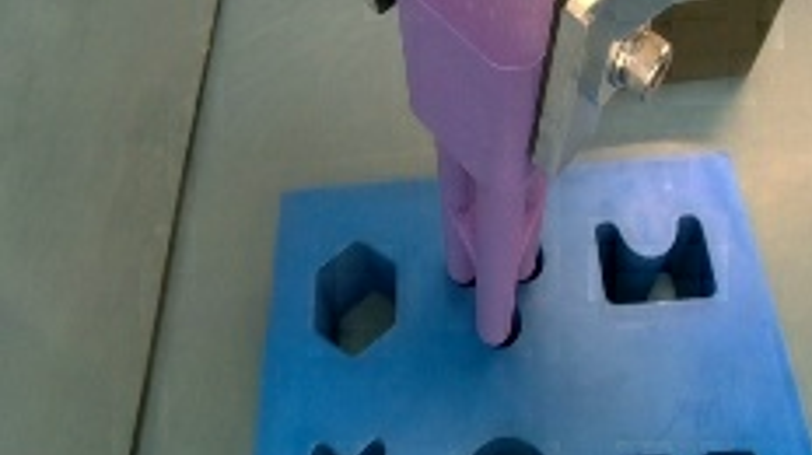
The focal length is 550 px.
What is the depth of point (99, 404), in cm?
27.3
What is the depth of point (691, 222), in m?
0.261
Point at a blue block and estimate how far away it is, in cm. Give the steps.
Pixel: (603, 386)
Opposite edges: (264, 381), (792, 381)
Size in pixels = 792 - 264 = 528 px
Physical size: about 22.4 cm
Depth = focal length * physical size / size in pixels = 550 * 22.4 / 528 = 23.3 cm
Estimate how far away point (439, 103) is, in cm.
15.8
